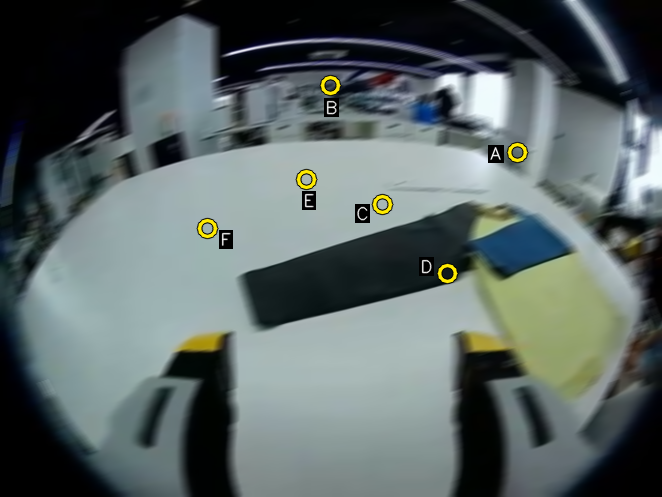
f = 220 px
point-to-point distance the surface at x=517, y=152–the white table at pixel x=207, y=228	310.6 centimetres
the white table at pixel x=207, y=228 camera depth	35.5 centimetres
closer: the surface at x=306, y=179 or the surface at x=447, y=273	the surface at x=447, y=273
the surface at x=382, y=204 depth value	41.7 centimetres
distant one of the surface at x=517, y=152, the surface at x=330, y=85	the surface at x=330, y=85
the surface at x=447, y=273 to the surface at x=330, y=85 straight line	737.5 centimetres
